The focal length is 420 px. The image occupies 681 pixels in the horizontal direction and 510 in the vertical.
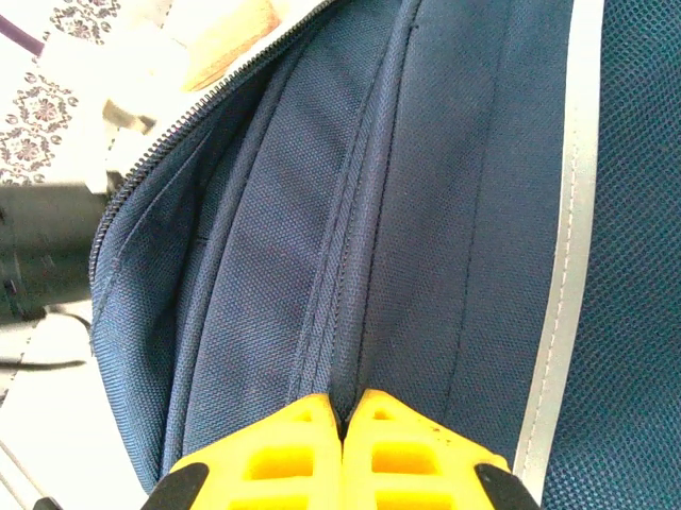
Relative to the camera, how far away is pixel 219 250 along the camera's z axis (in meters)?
0.12

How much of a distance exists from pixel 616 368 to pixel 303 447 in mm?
93

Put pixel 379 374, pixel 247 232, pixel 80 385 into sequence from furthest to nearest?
pixel 80 385
pixel 247 232
pixel 379 374

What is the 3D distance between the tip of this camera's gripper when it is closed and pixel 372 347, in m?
0.02

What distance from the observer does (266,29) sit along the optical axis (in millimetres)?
474

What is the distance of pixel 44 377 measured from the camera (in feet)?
1.79

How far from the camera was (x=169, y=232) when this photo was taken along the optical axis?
119 mm

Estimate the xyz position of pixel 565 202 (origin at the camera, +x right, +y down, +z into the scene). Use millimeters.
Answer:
(65, -17, 120)

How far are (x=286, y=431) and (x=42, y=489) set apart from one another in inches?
23.89

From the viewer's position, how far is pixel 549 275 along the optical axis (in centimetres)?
11.9

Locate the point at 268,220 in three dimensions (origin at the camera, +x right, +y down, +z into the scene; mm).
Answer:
(-21, -11, 122)

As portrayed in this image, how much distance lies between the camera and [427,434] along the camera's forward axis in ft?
0.23

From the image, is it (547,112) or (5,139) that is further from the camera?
(5,139)

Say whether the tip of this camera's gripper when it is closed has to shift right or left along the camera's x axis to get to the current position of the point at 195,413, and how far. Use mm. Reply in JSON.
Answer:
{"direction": "left", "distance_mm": 39}

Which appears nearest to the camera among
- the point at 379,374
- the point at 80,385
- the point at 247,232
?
the point at 379,374

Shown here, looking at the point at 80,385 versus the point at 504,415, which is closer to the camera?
the point at 504,415

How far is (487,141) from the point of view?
0.12 metres

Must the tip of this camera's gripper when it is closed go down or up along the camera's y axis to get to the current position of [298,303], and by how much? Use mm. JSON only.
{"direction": "up", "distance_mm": 24}

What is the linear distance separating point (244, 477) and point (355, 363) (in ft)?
0.11

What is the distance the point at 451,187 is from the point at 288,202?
0.05 meters

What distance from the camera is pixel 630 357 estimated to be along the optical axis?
4.50 inches

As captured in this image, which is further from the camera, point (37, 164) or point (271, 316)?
point (37, 164)

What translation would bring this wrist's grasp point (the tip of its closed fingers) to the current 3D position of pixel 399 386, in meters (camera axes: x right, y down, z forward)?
(0.014, -0.005, 0.008)

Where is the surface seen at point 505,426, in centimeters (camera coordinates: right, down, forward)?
(4.3, 4.4, 10.9)

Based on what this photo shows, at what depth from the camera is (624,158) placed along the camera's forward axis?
0.391 feet

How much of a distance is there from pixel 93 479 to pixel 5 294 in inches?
15.85

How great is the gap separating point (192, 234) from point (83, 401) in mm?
493
